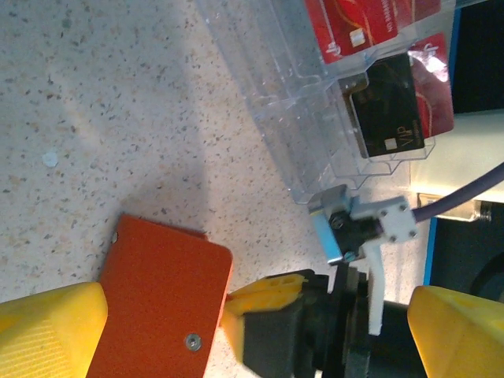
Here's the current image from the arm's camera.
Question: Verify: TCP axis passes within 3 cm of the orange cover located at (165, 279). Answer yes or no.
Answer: No

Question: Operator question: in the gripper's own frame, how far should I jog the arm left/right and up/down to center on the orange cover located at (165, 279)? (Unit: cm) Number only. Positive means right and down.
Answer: [-5.0, 4.8]

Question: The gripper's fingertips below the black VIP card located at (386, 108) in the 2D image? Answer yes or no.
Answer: Yes

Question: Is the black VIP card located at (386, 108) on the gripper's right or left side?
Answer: right

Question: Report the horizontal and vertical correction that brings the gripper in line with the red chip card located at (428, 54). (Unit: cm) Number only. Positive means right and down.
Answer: [13.1, -5.8]

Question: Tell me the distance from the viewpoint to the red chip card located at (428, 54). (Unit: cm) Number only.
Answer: 23.4

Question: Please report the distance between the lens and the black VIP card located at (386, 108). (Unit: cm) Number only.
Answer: 25.3

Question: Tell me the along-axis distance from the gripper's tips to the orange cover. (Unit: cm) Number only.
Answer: 5.8

